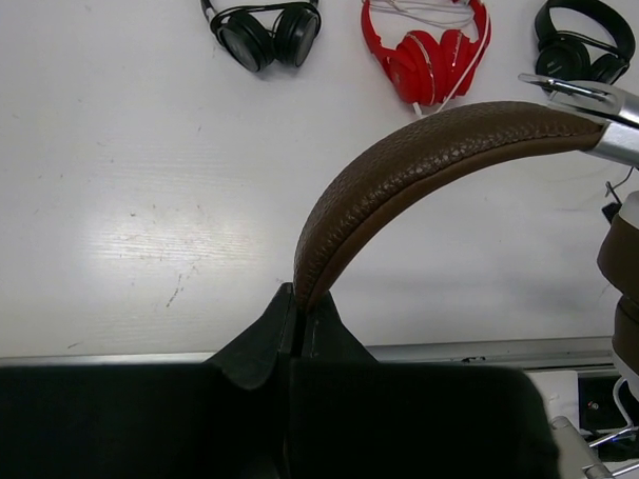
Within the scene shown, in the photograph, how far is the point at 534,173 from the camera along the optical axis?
1.948 ft

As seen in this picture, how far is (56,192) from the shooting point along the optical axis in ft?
1.558

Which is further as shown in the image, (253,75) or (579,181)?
(579,181)

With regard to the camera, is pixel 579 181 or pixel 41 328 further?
pixel 579 181

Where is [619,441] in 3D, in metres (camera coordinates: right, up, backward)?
(0.407, -0.275, -0.547)

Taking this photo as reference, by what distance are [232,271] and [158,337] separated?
0.114m

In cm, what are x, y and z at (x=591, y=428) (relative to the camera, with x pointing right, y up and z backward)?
(37.6, -26.3, -55.8)

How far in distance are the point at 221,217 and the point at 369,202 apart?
1.381 ft

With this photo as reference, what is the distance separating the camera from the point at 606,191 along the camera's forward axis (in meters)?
0.613

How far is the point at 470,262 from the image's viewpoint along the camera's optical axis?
0.561 metres

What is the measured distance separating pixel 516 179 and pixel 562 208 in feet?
0.278

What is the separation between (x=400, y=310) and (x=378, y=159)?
449mm

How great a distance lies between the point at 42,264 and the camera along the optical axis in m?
0.464

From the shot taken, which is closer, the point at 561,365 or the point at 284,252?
the point at 284,252

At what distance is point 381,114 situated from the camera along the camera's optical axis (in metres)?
0.559

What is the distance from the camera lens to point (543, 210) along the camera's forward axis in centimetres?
59.0

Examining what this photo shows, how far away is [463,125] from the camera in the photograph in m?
0.105
